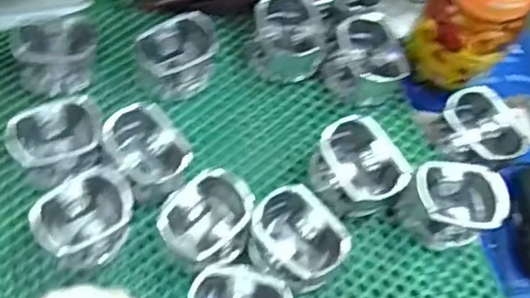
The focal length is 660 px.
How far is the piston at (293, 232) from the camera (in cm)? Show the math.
Endpoints: (257, 205), (331, 275)
Physical size ≈ 8.3 cm
Size in pixels = √((331 - 257)² + (275 - 205)²) = 102 px
Depth = focal length × physical size / size in pixels = 660 × 8.3 / 102 = 53.7 cm
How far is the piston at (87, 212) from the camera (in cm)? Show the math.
Endpoints: (27, 216), (132, 216)
Physical size ≈ 8.4 cm
Size in pixels = 132 - 27 = 105 px
Depth = focal length × physical size / size in pixels = 660 × 8.4 / 105 = 52.8 cm
